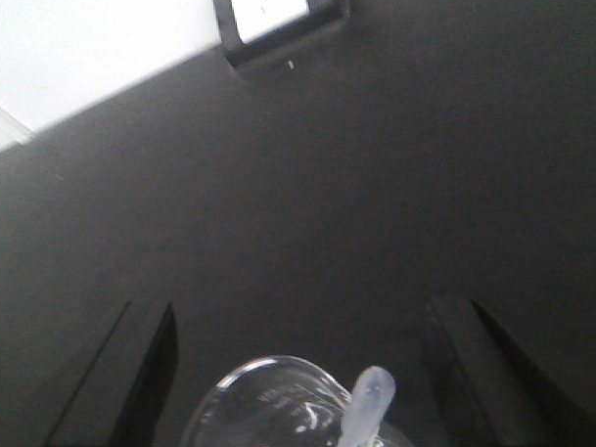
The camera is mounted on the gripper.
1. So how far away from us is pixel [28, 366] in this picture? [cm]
I'd say 45.2 centimetres.
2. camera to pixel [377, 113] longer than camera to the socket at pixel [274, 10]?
no
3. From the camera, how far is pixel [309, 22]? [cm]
51.2 centimetres.
